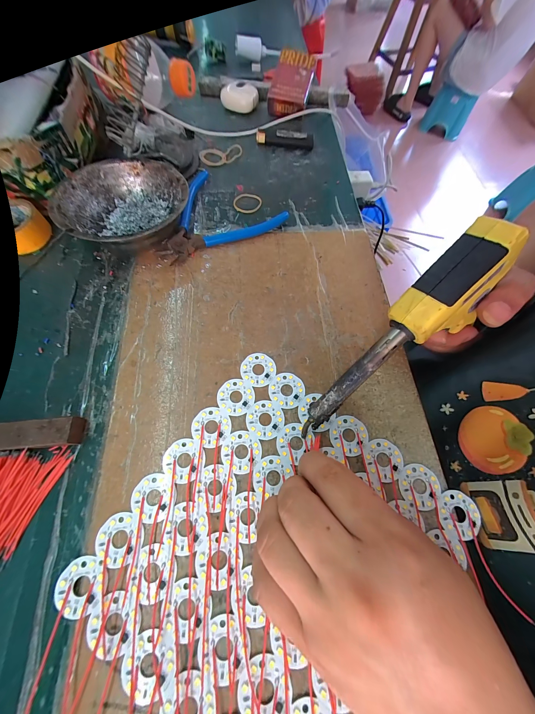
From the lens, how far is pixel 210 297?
247 millimetres

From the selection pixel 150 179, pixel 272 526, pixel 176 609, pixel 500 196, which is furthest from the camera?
pixel 500 196

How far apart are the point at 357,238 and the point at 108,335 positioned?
0.29 m

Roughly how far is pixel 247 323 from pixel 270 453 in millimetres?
119

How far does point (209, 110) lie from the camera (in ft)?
1.25

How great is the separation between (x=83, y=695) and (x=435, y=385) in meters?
0.32

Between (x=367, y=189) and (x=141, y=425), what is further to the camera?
(x=367, y=189)

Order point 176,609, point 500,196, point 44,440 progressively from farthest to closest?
point 500,196 > point 44,440 > point 176,609

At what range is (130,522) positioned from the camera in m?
0.17

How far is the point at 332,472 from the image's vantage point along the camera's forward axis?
13.6 cm

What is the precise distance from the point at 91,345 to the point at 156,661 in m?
0.23

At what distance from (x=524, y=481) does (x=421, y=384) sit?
98 millimetres

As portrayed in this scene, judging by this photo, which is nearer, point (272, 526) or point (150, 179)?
point (272, 526)

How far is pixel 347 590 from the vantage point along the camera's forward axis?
0.329 ft

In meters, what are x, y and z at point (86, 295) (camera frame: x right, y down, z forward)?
(-0.181, -0.062, 0.246)

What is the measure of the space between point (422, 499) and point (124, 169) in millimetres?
427

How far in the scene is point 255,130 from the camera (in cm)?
35.7

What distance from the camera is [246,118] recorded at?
0.38 meters

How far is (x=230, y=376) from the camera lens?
0.21 metres

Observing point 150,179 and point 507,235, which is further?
point 150,179

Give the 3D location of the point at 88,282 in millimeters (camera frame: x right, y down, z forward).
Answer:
(-182, -75, 251)

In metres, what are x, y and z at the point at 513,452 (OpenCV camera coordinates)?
(0.176, 0.068, 0.176)

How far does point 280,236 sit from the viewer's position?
0.28m
